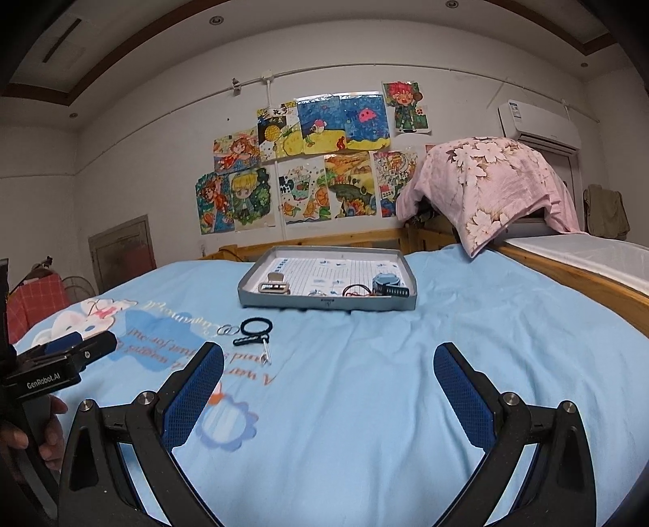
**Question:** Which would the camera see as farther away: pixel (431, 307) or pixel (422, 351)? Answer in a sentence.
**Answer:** It would be pixel (431, 307).

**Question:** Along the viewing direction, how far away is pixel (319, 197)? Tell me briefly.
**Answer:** Looks like 135.0 cm.

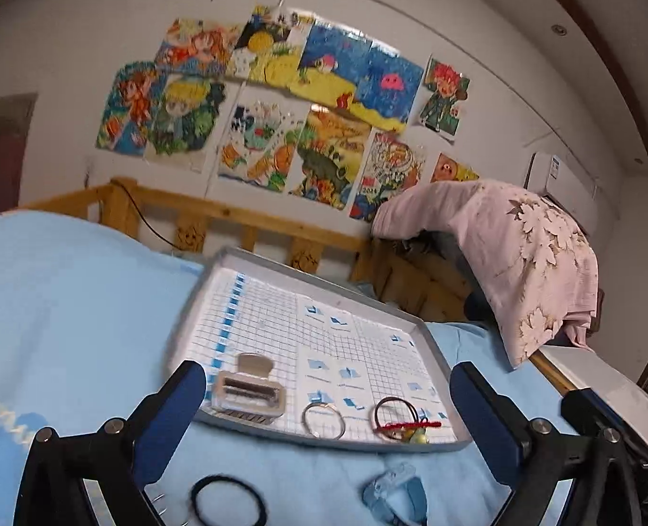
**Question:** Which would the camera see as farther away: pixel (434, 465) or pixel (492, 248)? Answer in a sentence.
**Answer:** It would be pixel (492, 248).

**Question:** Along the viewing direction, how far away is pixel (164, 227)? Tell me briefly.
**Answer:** Looks like 100.1 cm.

